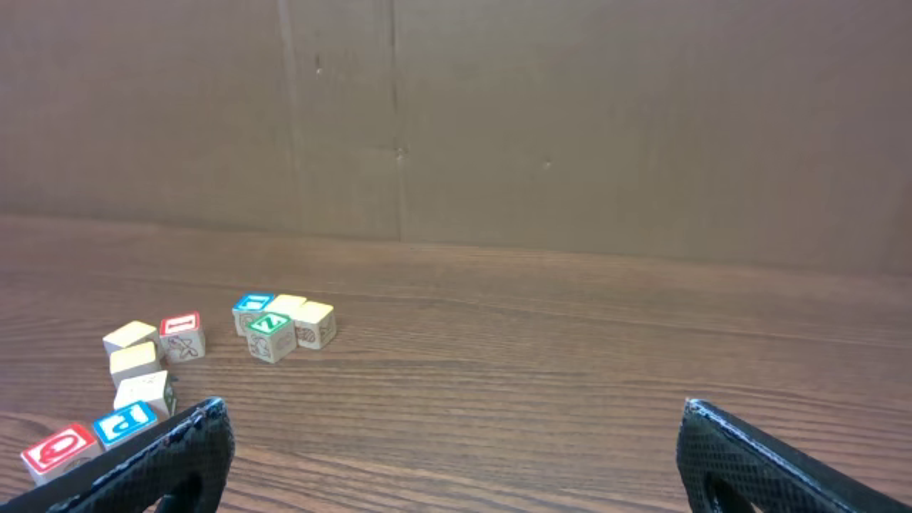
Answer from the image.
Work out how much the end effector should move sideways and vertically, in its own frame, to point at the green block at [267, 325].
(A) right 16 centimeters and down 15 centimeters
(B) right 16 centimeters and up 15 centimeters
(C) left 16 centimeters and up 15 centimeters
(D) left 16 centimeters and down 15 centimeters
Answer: (D)
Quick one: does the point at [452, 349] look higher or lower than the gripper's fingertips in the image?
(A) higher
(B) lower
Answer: (A)
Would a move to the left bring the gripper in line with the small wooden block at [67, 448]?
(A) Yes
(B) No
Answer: (A)
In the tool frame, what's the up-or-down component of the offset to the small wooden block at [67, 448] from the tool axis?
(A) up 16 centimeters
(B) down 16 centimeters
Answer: (B)
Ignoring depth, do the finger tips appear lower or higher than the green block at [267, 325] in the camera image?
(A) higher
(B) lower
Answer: (B)
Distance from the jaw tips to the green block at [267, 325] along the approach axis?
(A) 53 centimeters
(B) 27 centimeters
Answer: (B)
